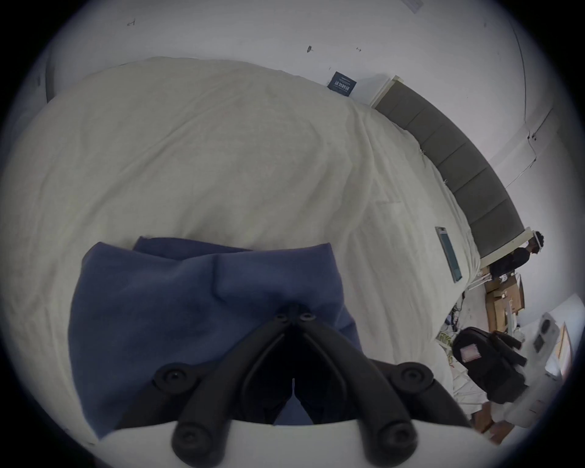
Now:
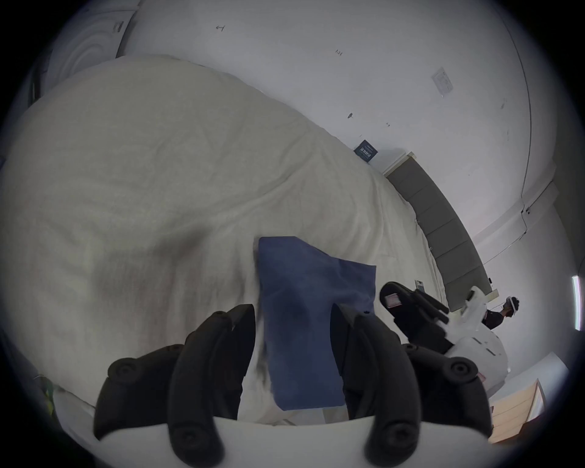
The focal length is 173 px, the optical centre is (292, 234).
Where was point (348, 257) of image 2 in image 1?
[302, 223]
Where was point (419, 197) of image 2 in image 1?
[418, 122]
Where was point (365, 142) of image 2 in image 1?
[337, 74]
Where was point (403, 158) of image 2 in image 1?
[388, 84]
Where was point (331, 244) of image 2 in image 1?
[258, 211]
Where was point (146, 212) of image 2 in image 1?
out of view
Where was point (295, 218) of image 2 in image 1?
[176, 188]
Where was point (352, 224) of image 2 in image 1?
[314, 164]
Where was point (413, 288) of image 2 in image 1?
[434, 240]
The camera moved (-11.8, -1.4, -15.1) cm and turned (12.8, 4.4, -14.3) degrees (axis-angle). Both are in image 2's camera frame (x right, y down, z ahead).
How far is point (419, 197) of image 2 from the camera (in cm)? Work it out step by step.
Same point in image 1: (418, 122)
Lens distortion: too large to triangulate
Depth by eye ≈ 96.1 cm
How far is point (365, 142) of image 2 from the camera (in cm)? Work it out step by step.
Same point in image 1: (337, 74)
Lens distortion: too large to triangulate
Depth by eye ≈ 110.6 cm
